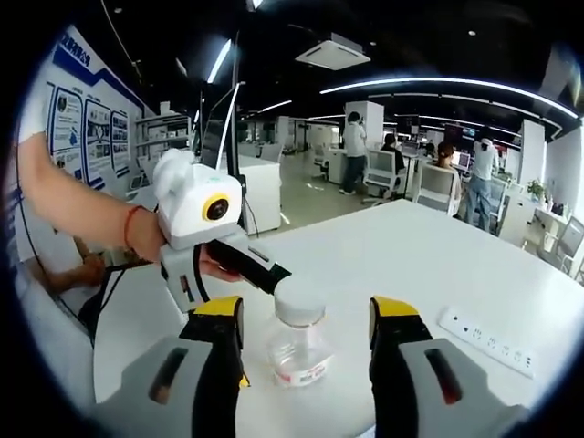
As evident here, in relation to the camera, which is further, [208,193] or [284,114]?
[284,114]

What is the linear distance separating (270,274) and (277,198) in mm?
1853

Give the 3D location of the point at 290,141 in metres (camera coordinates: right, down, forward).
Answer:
(-0.318, -1.869, 4.868)

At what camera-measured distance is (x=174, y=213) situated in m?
0.12

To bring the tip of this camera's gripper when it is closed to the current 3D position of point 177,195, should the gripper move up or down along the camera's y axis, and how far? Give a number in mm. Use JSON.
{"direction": "up", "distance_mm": 68}

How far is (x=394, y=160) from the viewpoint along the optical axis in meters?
2.42

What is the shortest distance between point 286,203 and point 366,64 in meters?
3.28

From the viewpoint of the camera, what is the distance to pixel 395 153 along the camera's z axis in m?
2.40

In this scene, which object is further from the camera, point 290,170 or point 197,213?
point 290,170

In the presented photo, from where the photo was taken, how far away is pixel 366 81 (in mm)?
3532

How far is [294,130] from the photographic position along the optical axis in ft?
15.79

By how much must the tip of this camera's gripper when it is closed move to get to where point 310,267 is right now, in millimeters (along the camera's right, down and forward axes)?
(6, 65, 279)

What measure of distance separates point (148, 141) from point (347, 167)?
428.5cm

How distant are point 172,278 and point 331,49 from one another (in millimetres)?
3308

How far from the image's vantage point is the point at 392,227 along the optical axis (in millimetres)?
593

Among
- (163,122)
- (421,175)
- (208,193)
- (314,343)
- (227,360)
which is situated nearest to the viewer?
(227,360)

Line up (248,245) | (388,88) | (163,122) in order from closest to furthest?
(248,245) < (163,122) < (388,88)

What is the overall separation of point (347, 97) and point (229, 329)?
18.741ft

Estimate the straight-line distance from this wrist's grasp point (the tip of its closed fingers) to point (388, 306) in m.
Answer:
0.05

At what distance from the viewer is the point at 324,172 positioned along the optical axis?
14.169ft

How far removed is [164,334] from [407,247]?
592 mm

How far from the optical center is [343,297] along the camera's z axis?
32.3 centimetres

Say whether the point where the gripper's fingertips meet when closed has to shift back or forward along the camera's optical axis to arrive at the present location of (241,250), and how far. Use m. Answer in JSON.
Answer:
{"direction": "forward", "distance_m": 0.059}

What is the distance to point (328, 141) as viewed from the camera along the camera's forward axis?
477.9 cm

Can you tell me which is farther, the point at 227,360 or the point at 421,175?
the point at 421,175

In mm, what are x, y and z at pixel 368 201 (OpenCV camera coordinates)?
(1075, -183, 3035)

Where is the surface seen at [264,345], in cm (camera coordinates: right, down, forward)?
(-5.5, 19.1, 22.4)
